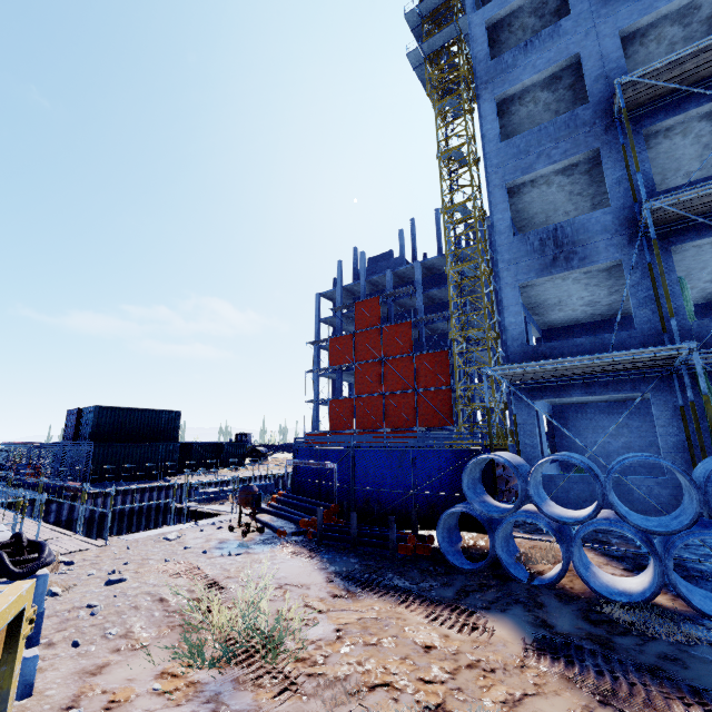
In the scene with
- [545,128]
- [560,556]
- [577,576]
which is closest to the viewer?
[577,576]

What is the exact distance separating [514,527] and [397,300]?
36519 mm

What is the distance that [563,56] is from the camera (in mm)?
12797

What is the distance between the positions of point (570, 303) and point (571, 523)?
1172 cm

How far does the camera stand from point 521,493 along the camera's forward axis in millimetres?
6789

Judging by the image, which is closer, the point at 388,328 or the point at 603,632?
the point at 603,632

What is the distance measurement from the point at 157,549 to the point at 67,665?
495cm

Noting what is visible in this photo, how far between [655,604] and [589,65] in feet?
51.6

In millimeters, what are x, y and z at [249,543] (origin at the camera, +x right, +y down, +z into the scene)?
(-2751, 4854, 9219)

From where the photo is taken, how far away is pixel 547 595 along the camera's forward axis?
19.6 ft

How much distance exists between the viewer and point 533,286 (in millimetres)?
13586

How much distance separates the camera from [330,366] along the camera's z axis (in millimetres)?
45312

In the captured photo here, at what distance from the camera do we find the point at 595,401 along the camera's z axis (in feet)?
53.0

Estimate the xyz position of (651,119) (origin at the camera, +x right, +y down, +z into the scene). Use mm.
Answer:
(8997, -7201, 10844)

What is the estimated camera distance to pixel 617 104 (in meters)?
10.7

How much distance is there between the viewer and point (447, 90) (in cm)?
3062

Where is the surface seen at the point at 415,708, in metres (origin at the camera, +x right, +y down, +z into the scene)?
(0.59, 3.48, 3.52)

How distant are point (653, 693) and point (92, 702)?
5.84 metres

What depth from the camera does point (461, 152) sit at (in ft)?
93.5

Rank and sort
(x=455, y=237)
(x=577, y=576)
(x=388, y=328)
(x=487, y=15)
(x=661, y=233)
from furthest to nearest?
(x=388, y=328)
(x=455, y=237)
(x=487, y=15)
(x=661, y=233)
(x=577, y=576)

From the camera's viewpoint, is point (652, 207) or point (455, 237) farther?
point (455, 237)

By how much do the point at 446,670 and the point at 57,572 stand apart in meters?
7.85
